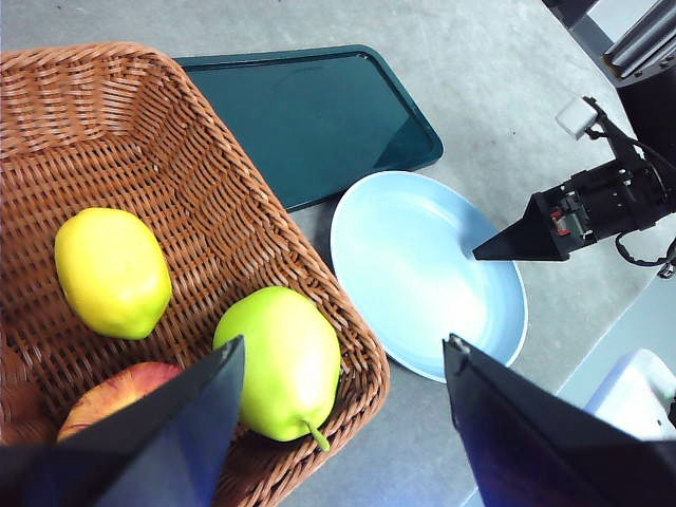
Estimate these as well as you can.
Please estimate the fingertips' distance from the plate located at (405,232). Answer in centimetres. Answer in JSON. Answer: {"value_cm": 32.6}
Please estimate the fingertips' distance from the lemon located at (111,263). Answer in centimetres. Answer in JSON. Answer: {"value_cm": 17.0}
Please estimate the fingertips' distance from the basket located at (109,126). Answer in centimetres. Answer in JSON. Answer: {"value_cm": 29.7}
